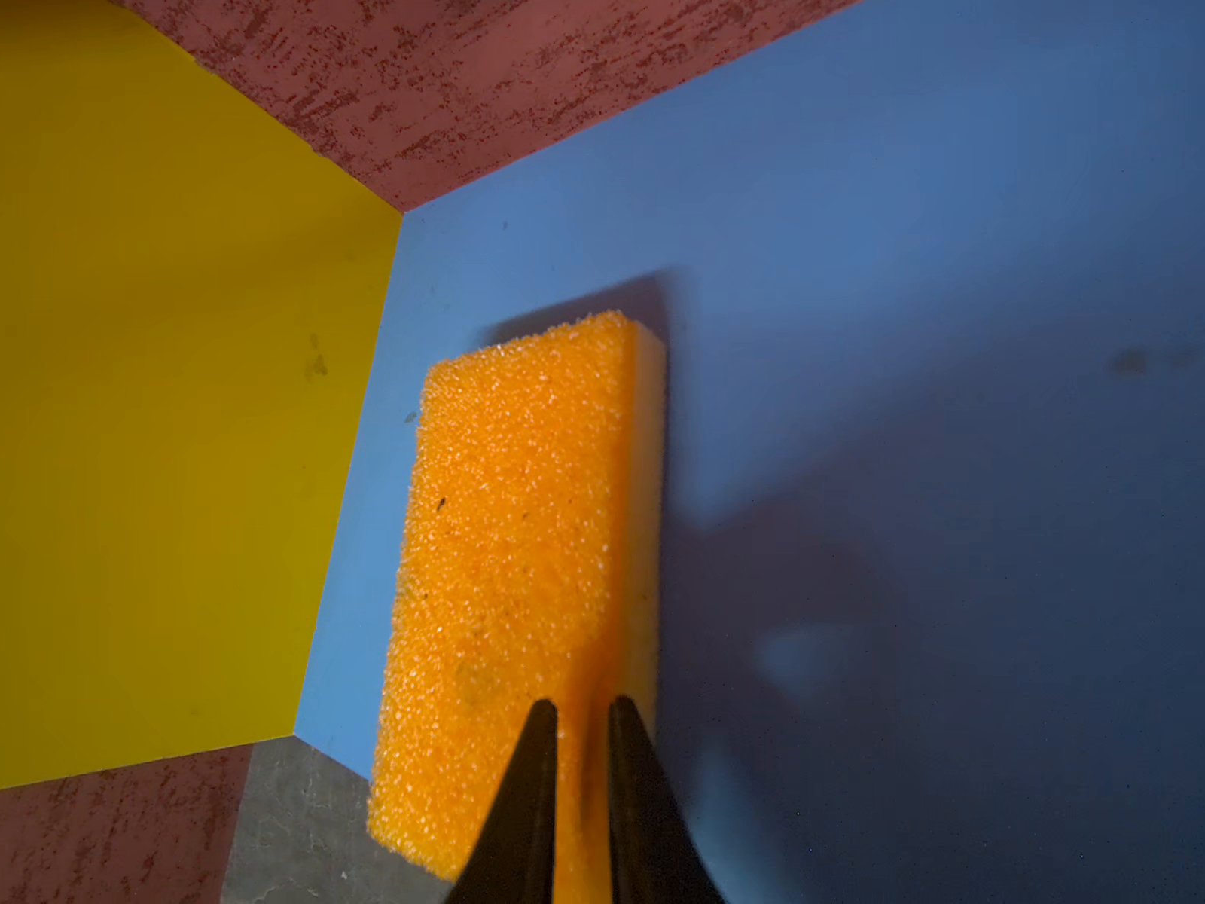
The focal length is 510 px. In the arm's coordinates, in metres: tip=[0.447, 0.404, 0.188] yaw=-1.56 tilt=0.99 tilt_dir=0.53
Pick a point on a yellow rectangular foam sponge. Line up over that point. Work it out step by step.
Yellow rectangular foam sponge: at (525, 613)
Going straight down, the gripper lands at: (579, 726)
Gap right in the picture: about -0.013 m
Gap up in the picture: about 0.020 m
Picture right, in the arm's axes = (cos(yaw), sin(yaw)) = (cos(-1.56), sin(-1.56)) = (0.011, -1.000)
Picture up, in the arm's axes = (-sin(yaw), cos(yaw)) = (1.000, 0.011)
Move = gap right * picture right + gap up * picture up = -0.013 * (0.011, -1.000) + 0.020 * (1.000, 0.011) = (0.020, 0.013) m
New position = tip + move = (0.447, 0.404) + (0.020, 0.013) = (0.467, 0.417) m
Distance to move = sqrt(0.020^2 + 0.013^2) = 0.024 m
Lined up already (within 0.02 m)? 0.024 >= 0.02, so no
